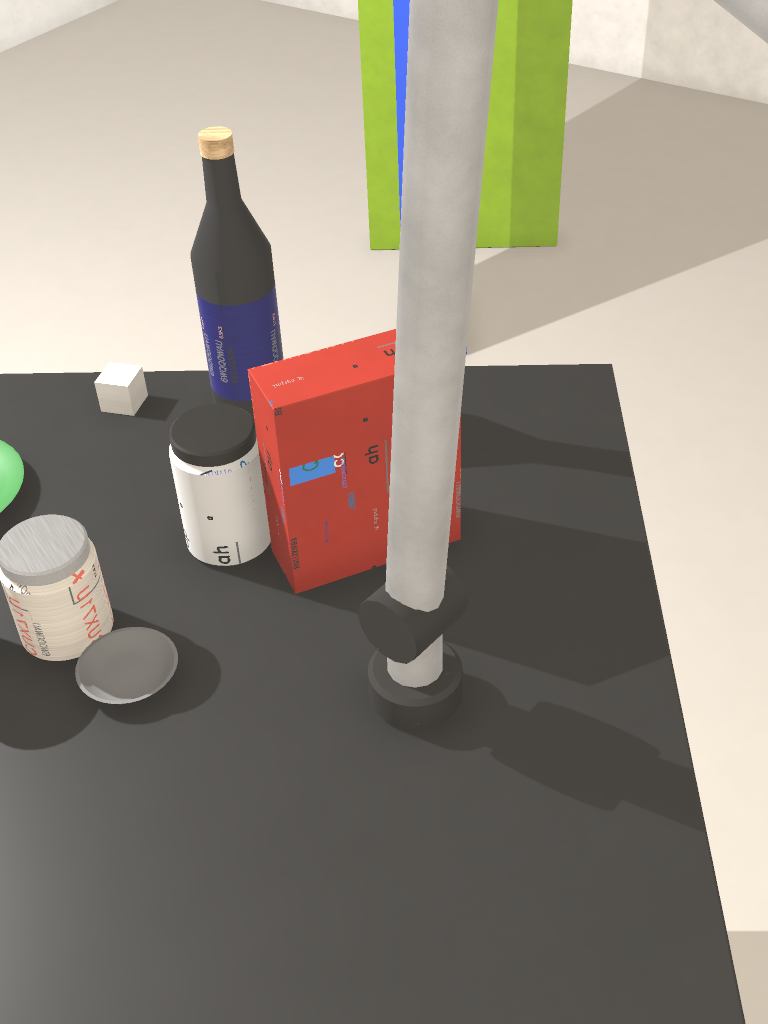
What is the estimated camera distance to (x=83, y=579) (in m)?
0.96

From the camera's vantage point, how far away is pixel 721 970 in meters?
0.78

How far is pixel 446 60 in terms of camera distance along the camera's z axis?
587 mm

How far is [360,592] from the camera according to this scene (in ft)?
3.46

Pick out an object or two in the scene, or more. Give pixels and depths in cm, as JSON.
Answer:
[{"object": "box", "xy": [330, 458], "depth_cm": 97.8}, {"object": "jar", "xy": [219, 484], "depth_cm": 101.7}]

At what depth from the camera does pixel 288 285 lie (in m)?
3.14

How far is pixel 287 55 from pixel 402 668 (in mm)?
3860

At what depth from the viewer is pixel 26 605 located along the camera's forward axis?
95.9 cm

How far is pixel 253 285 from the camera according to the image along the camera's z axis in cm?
112.7

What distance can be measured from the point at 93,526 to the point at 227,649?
0.21 metres

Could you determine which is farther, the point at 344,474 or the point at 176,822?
the point at 344,474

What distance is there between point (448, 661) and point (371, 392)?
0.718 ft

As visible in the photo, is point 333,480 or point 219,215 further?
point 219,215

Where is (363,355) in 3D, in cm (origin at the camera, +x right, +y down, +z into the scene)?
(-1.6, -12.6, 97.5)

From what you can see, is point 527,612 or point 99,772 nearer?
point 99,772

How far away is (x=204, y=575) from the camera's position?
1079 mm

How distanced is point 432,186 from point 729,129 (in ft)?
11.26

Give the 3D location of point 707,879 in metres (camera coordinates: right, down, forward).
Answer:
(0.222, 0.252, 0.834)
